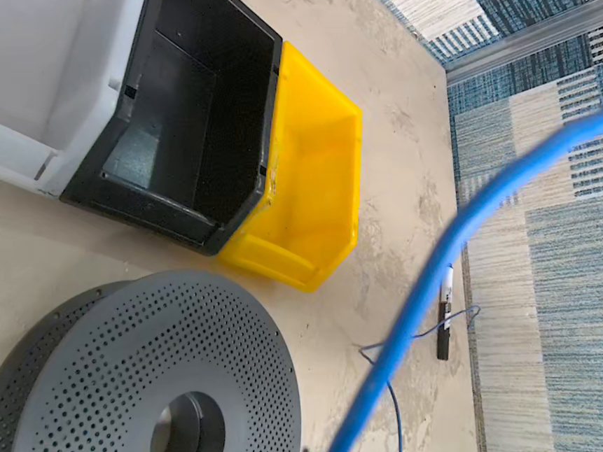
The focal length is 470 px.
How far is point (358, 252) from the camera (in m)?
0.589
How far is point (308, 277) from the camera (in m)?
0.448
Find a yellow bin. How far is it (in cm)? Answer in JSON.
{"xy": [321, 125], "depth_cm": 50.7}
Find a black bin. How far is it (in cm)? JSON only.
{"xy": [172, 172], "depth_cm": 39.0}
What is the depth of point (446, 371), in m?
0.716
